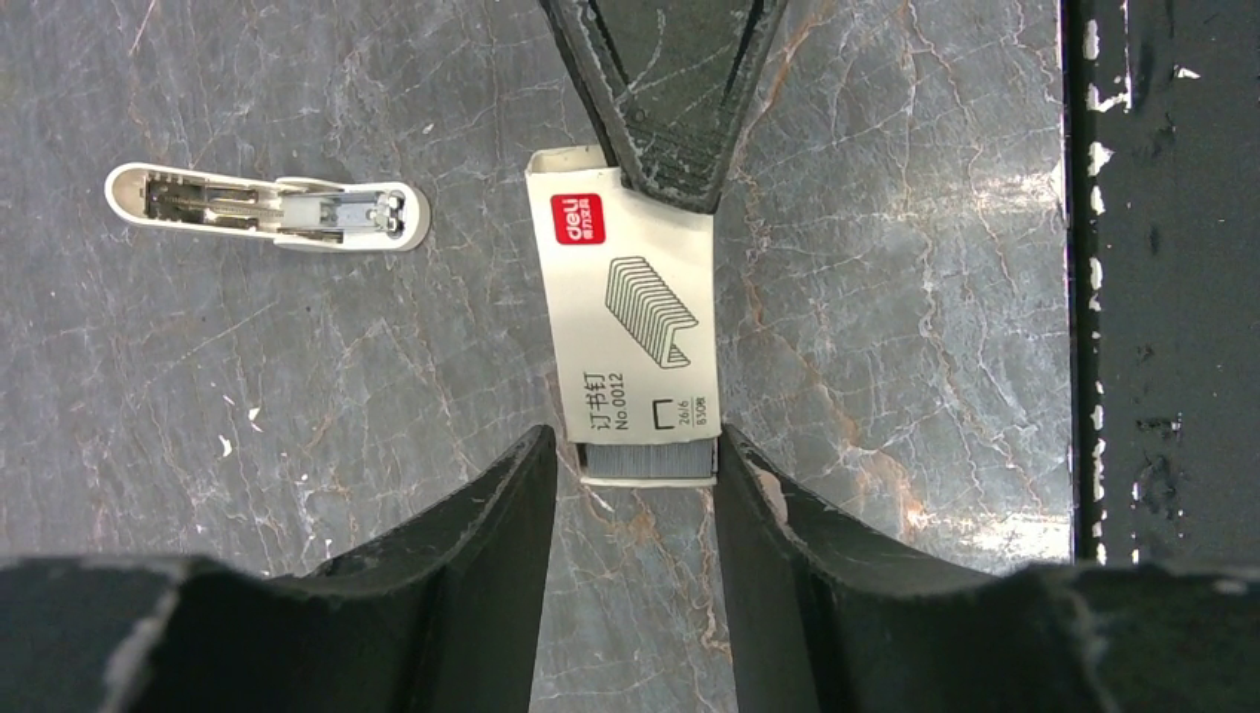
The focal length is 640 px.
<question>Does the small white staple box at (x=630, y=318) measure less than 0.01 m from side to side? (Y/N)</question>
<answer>N</answer>
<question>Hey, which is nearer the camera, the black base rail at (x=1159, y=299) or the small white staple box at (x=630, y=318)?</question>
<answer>the small white staple box</answer>
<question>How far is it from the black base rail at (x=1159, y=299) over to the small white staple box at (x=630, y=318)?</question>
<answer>around 16.1 cm</answer>
